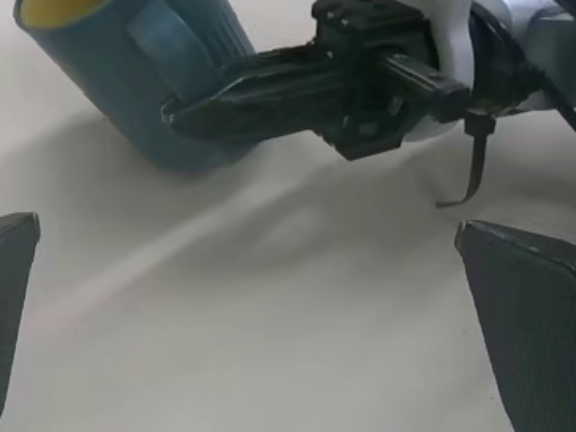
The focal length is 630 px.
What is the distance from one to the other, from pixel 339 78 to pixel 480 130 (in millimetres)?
85

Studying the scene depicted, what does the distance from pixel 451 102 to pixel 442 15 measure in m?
0.039

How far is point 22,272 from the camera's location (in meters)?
0.090

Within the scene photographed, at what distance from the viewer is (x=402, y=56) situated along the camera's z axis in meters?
0.258

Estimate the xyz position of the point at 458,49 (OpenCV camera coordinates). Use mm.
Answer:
(69, -69, 264)

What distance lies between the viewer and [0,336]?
80 mm

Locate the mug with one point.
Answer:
[136, 29]

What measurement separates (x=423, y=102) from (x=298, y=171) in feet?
0.321

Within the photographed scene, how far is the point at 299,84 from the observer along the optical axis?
0.254 metres

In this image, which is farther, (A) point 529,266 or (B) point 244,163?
(B) point 244,163

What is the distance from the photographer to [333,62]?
260 millimetres

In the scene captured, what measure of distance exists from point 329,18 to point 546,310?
20.5 cm

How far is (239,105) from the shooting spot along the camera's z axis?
0.247 metres

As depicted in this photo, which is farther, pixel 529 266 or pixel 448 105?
pixel 448 105

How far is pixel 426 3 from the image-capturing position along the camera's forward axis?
25.5 cm

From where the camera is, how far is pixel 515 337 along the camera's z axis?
9.1 cm

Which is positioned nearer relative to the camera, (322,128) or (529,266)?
(529,266)

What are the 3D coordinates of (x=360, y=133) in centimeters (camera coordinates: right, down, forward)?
(3.0, -3.5, 26.9)
